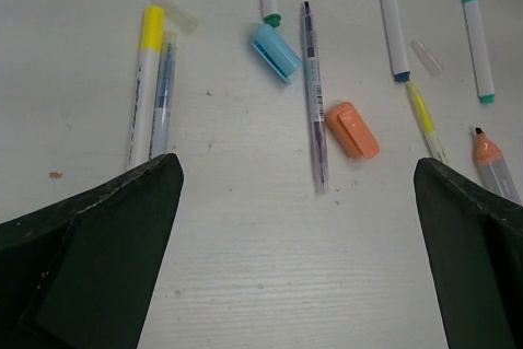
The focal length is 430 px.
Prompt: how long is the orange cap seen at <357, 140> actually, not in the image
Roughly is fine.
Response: about 4cm

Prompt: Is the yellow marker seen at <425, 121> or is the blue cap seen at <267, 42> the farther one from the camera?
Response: the yellow marker

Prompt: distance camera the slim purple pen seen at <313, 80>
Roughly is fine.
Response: about 32cm

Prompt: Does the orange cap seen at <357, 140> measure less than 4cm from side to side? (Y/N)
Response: Y

